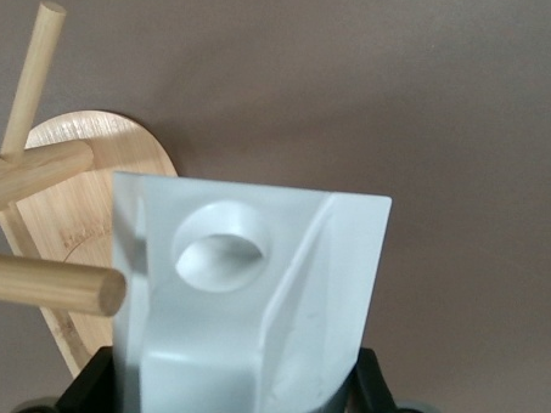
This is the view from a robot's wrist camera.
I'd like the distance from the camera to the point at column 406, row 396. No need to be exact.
Roughly 43 cm.
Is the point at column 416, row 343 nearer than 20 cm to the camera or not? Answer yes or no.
No
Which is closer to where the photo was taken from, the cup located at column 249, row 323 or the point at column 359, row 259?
Looks like the cup located at column 249, row 323.
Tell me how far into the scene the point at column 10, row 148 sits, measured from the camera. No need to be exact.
The depth is 21 cm.
